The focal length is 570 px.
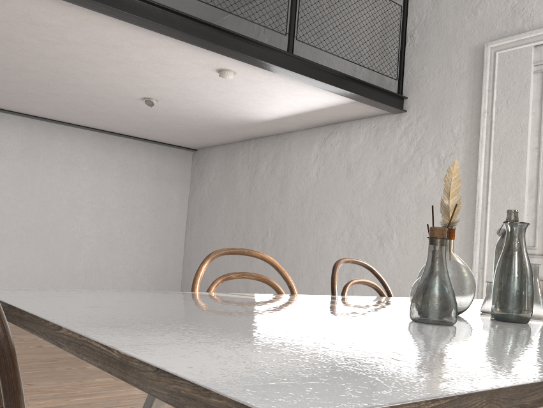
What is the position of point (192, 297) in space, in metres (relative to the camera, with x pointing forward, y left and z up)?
(1.42, 0.20, -0.24)

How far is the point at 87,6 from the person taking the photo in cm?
379

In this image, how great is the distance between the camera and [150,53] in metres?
4.65

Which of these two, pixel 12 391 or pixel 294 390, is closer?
pixel 294 390

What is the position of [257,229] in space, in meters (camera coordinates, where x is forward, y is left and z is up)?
(7.39, 0.18, -0.33)

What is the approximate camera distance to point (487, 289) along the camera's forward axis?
66.5 inches

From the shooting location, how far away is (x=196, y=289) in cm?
176

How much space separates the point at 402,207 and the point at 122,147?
441 centimetres

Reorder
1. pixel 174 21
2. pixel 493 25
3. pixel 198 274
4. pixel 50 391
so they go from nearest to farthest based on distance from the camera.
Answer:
pixel 198 274, pixel 50 391, pixel 174 21, pixel 493 25

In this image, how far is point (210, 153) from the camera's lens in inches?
335

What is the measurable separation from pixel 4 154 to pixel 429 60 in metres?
5.25

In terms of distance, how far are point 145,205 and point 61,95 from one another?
2.56m

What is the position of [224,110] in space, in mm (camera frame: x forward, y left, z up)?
(6279, 513, 1026)

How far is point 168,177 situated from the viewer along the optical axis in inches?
341

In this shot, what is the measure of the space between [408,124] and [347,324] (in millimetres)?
4862

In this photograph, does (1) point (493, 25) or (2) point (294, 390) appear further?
(1) point (493, 25)

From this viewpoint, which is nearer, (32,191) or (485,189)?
(485,189)

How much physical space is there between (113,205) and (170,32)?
4.45m

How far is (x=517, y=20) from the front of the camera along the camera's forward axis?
4.89 m

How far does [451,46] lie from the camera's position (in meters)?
5.38

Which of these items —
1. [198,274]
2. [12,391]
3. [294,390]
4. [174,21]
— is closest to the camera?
[294,390]

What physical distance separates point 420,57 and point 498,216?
1.84 m

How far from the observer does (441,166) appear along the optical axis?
530 cm
